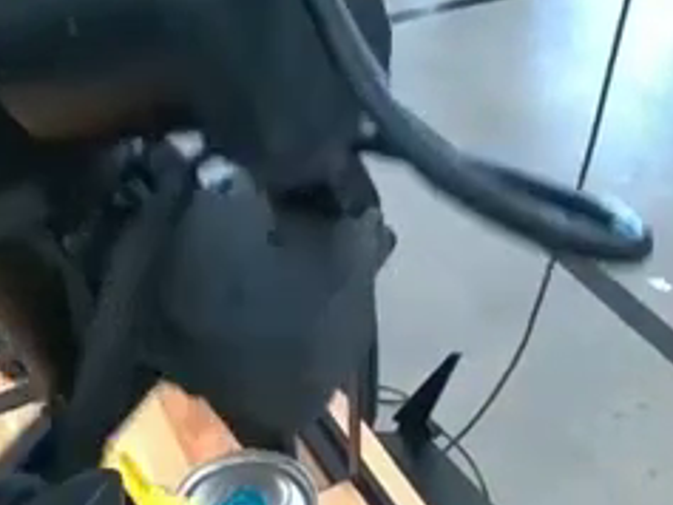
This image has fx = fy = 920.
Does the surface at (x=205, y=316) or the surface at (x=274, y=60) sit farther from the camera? The surface at (x=205, y=316).
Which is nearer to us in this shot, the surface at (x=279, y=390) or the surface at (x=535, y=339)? The surface at (x=279, y=390).
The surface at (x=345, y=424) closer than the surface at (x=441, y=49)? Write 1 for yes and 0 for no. 1
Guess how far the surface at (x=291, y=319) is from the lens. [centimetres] Around 22.1 cm.
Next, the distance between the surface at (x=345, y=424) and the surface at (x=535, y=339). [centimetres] Around 137.8 cm.
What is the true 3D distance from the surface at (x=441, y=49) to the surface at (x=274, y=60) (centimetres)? Around 285.9 cm.
